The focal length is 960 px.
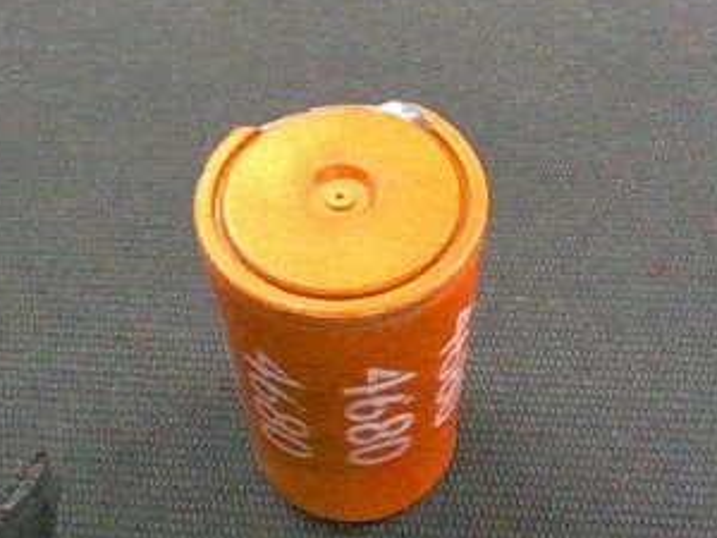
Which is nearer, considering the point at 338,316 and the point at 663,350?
the point at 338,316

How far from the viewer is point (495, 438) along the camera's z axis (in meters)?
0.21

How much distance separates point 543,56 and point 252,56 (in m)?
0.09

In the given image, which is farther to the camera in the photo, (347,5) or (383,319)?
(347,5)

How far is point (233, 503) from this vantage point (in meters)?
0.21

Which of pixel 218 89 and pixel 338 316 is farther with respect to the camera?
pixel 218 89

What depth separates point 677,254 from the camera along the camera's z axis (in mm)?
247

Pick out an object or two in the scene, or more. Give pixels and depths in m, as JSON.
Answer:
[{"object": "orange cap", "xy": [342, 312], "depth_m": 0.141}]

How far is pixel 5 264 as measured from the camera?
0.810 ft

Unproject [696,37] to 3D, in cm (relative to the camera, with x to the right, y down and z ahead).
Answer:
(10.5, -7.2, 30.3)

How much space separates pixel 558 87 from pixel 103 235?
0.455 ft

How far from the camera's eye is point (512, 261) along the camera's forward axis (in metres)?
0.25

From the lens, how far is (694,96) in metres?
0.28

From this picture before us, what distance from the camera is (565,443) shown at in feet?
0.70

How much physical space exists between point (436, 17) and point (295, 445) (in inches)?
7.03

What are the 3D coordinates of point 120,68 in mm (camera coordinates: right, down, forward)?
(-74, -62, 295)

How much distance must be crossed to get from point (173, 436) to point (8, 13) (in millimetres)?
175

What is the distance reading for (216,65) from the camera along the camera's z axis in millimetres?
295
